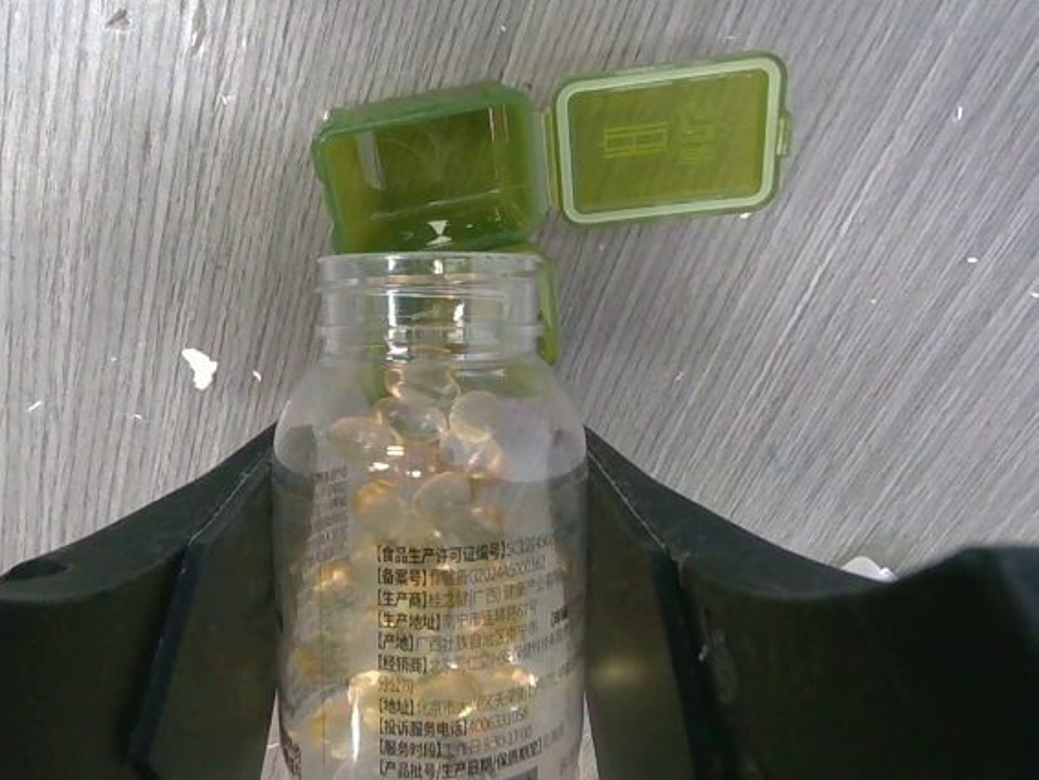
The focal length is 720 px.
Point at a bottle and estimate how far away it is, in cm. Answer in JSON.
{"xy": [428, 476], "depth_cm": 9.8}
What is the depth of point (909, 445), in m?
0.216
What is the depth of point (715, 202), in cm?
13.5
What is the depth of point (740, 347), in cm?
18.7
